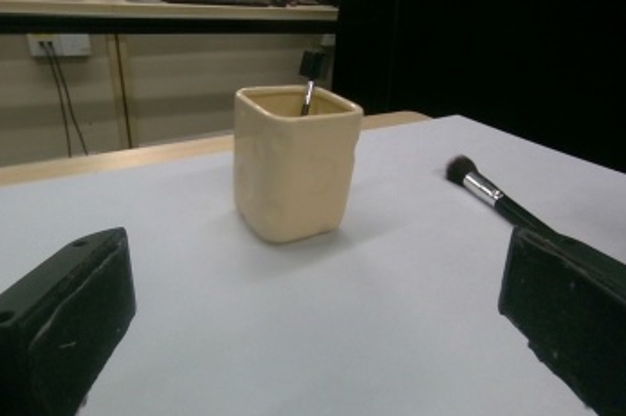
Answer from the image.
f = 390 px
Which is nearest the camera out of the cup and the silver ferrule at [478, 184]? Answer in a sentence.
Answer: Looking at the cup and the silver ferrule at [478, 184], the camera sits closer to the cup.
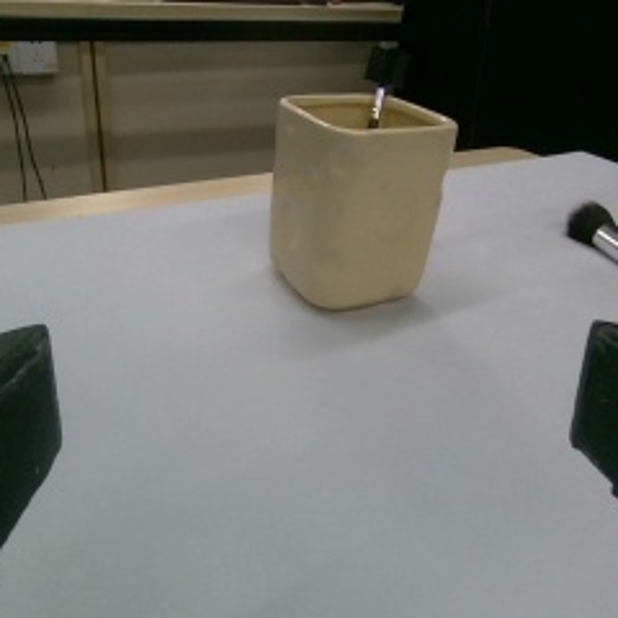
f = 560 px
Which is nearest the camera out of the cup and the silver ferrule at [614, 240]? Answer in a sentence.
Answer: Looking at the cup and the silver ferrule at [614, 240], the camera sits closer to the cup.
